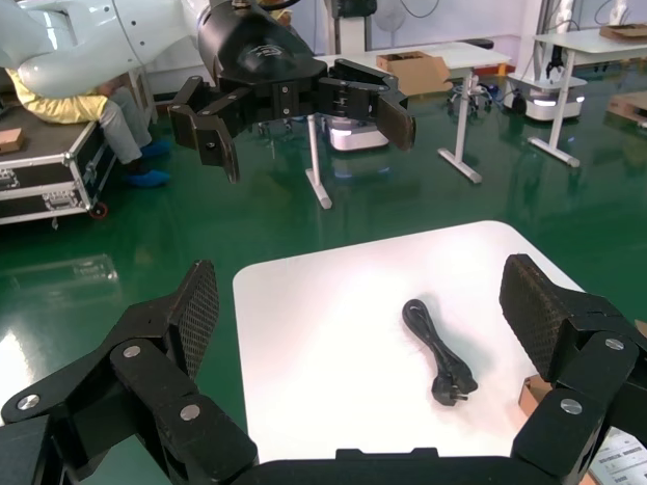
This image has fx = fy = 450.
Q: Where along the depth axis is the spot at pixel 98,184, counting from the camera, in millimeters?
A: ~2508 millimeters
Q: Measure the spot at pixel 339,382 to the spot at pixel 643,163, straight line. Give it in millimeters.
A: ~3126 millimeters
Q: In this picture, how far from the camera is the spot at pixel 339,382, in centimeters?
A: ~64.2 centimeters
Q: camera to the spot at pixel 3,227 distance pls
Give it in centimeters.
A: ~258.2 centimeters
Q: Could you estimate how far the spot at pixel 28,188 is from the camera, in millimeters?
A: ~2194 millimeters
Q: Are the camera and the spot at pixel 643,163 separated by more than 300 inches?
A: no
